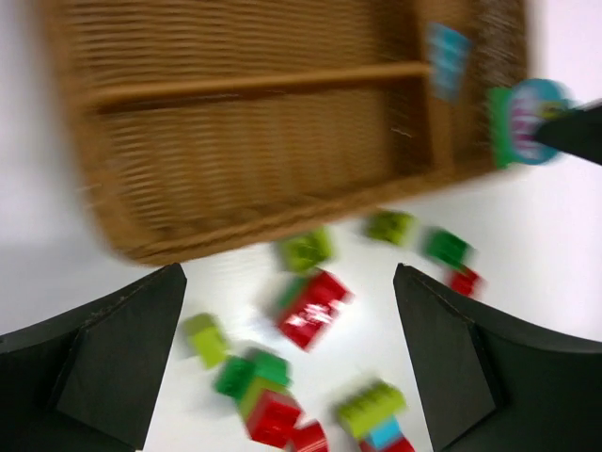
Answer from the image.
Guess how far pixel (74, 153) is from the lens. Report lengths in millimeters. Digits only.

201

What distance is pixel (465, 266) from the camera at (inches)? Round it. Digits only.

16

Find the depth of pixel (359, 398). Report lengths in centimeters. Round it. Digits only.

38

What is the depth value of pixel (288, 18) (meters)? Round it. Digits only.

0.30

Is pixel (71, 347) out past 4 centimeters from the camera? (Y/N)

Y

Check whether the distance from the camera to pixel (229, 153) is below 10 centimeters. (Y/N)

N

